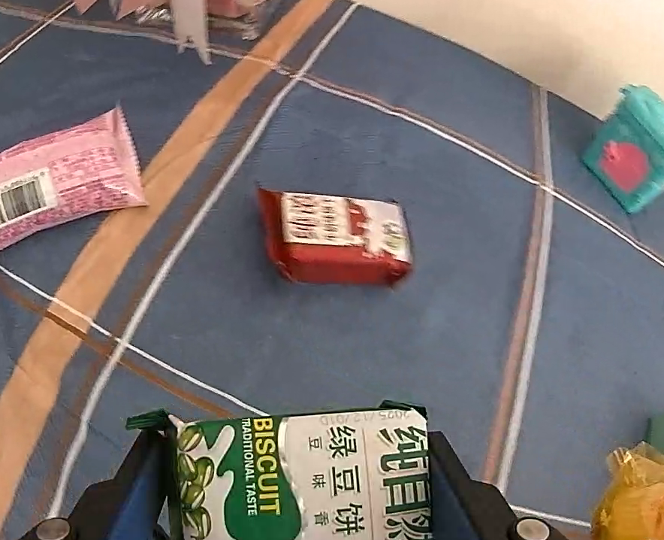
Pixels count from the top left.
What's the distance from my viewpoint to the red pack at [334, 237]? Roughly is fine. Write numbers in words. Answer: nine inches
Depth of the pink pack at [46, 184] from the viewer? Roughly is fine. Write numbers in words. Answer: seven inches
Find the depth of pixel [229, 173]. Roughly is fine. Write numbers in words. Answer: ten inches
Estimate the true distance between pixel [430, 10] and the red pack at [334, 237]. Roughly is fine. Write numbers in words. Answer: twelve inches
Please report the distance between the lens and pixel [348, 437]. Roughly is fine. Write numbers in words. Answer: four inches
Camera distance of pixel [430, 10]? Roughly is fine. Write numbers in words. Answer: fifteen inches
